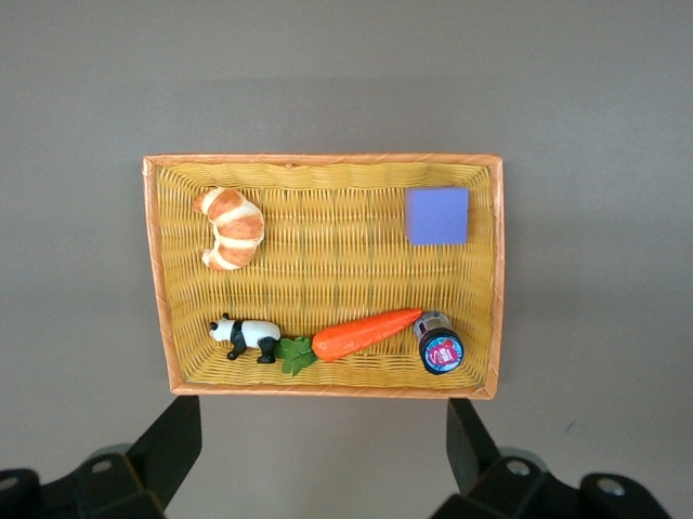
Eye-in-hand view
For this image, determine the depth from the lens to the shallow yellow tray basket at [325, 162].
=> 455mm.
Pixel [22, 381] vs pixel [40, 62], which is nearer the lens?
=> Pixel [40, 62].
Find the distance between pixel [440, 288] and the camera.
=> 532mm.
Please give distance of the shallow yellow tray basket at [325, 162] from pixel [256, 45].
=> 177mm.
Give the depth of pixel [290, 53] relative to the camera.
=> 496mm.
